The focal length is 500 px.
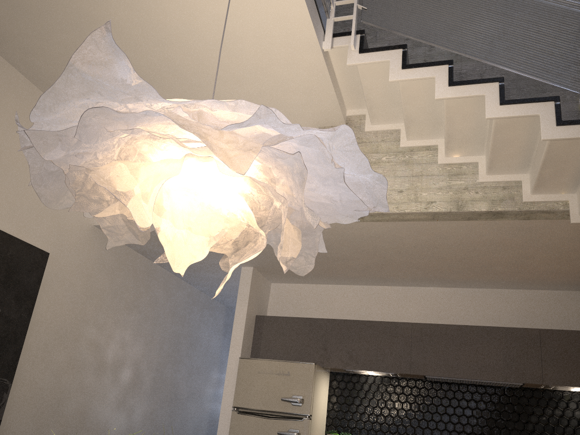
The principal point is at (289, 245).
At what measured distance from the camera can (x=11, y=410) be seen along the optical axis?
4.01 metres

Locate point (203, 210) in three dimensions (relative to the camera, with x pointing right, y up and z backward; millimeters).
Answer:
(-241, 95, -1393)

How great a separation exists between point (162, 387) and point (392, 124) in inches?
163

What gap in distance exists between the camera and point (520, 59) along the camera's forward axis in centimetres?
302

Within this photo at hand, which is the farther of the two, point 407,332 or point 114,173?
point 407,332

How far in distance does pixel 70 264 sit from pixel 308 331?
2.52 metres

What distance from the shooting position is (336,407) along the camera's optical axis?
5.46 metres

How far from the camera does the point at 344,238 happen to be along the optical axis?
451cm

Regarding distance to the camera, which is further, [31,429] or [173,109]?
[31,429]

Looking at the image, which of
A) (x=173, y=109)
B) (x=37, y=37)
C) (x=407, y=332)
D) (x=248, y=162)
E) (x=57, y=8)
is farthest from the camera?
(x=407, y=332)

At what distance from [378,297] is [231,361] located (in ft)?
5.93

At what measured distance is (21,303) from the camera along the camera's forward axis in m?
4.06

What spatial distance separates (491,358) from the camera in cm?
488

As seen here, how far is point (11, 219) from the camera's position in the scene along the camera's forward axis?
4.01m

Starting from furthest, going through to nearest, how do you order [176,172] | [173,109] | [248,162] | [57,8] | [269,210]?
[57,8]
[269,210]
[173,109]
[176,172]
[248,162]

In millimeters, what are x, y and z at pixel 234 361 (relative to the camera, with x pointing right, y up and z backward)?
(-593, -1233, -5331)

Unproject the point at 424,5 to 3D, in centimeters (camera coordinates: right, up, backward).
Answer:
(90, 161, -337)

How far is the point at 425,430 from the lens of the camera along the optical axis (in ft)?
16.8

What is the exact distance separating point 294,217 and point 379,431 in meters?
4.20

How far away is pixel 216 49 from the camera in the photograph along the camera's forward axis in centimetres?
357

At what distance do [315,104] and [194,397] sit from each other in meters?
4.55

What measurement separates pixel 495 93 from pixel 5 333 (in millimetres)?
3930

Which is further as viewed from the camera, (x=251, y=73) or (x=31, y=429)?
(x=31, y=429)
